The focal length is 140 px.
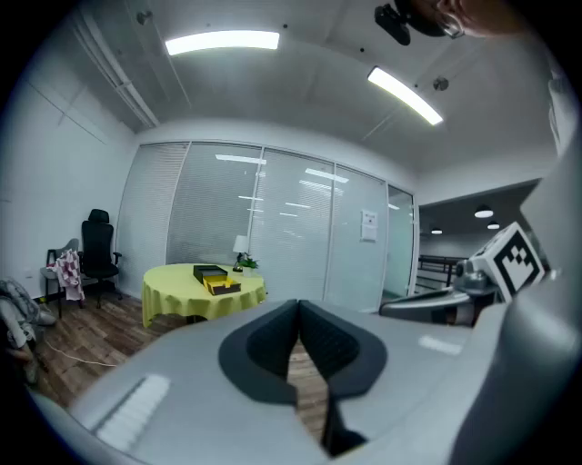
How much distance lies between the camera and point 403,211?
7.804 feet

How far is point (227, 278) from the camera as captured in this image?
3.163ft

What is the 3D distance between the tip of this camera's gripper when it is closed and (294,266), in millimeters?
1696

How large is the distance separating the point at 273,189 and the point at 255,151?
25.03 inches

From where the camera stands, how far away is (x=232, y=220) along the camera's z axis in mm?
1617

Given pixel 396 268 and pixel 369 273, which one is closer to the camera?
pixel 369 273

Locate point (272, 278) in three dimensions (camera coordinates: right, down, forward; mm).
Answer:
(-272, 587, 1686)

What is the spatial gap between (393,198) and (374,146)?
1116 mm

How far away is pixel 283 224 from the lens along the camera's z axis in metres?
1.761

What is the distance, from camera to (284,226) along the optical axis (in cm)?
176.3

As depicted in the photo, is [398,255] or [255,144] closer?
[255,144]

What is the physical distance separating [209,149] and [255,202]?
1066 mm

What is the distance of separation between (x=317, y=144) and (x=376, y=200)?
1.381 m

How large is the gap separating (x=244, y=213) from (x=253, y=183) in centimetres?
41.7

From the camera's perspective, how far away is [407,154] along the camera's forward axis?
2.552 metres

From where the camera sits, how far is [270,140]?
1.792 metres

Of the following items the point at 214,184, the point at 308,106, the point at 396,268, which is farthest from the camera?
the point at 396,268

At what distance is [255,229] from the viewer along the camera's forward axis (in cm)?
167.6

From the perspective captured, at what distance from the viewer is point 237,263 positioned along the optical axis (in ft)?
4.460

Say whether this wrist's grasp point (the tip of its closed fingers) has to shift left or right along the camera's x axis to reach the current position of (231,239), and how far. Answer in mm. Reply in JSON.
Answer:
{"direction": "left", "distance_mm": 773}

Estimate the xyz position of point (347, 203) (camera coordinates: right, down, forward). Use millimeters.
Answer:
(832, -440, 2011)

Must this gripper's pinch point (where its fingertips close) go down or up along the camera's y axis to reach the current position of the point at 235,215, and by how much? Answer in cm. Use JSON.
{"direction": "up", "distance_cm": 26.2}

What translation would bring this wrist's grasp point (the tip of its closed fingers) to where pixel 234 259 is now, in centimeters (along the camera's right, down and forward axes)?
(-74.0, 27.9, 148.3)

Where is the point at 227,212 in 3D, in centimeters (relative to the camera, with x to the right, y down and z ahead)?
(-82.3, -25.5, 160.9)

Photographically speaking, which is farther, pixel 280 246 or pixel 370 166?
pixel 370 166

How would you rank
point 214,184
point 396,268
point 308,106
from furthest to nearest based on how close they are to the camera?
point 396,268
point 308,106
point 214,184

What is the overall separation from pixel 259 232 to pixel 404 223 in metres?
2.772
